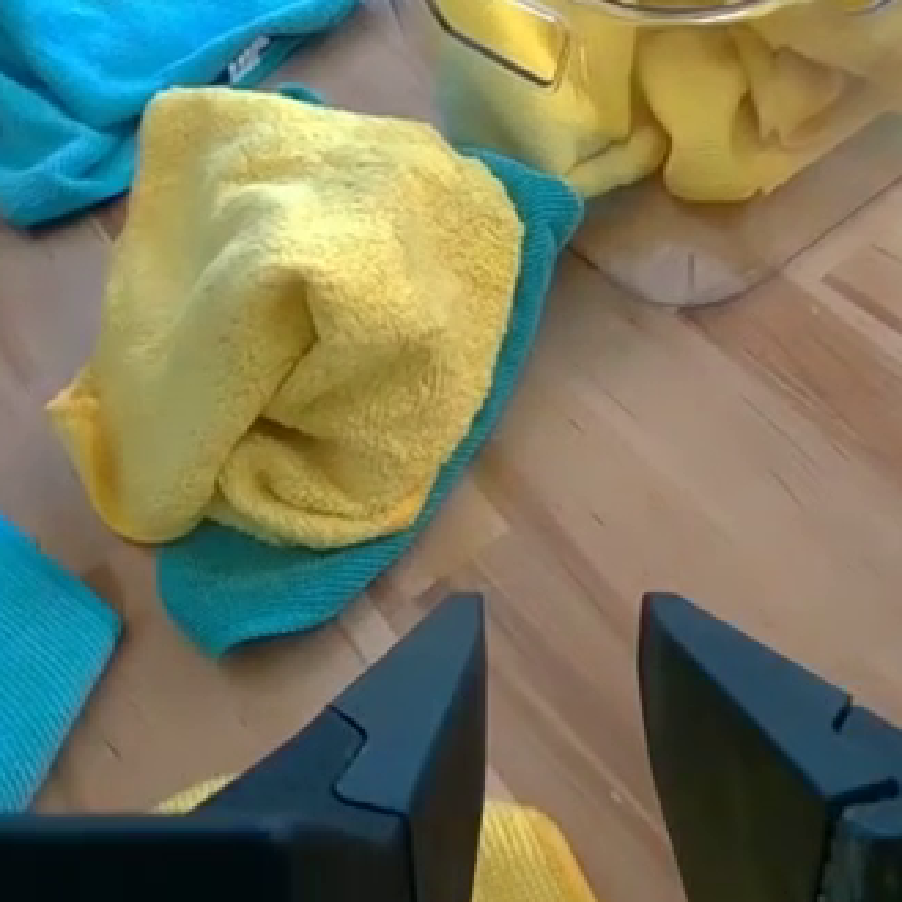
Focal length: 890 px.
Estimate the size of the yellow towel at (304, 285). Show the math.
Real span ~ 13.5 cm
Edge pixels: (227, 523), (360, 117)
Span in the image = sqrt((360 - 227)**2 + (523 - 117)**2) = 427 px
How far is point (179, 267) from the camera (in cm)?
27.6
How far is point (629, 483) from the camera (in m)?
0.26
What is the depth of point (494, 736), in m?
0.22
